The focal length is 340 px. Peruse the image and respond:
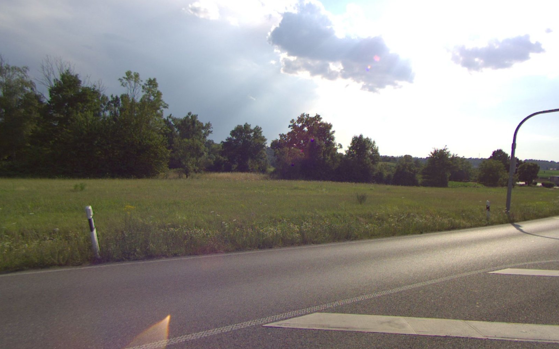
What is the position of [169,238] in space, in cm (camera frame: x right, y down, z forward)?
(-245, 137, 745)

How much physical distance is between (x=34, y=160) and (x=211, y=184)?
2978 centimetres

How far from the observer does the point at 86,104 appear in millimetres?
45866

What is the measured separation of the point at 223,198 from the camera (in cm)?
1441

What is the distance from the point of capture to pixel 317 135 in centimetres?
6884

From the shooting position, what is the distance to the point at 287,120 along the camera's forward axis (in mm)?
79477

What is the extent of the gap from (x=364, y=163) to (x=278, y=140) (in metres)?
21.2

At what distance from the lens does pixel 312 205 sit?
45.3ft

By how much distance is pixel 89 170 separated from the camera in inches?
1595

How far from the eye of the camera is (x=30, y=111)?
50888mm

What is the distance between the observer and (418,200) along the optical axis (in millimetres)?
18924

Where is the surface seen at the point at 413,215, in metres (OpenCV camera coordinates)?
(5.34, 1.56, 13.69)

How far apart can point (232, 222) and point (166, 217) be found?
71.8 inches

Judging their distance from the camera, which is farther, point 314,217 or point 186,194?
point 186,194

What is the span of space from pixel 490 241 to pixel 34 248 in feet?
36.9

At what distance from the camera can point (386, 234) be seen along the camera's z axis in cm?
1108

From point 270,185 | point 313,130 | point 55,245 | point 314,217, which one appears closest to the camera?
point 55,245

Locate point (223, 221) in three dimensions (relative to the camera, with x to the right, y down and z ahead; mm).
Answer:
(-1446, 1165, 8751)

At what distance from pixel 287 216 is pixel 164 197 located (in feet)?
17.1

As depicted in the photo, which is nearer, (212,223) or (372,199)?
(212,223)

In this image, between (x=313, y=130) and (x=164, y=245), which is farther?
(x=313, y=130)

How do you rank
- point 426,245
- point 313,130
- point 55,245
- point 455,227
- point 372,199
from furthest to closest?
point 313,130 → point 372,199 → point 455,227 → point 426,245 → point 55,245

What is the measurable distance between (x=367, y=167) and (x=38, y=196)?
6252 centimetres
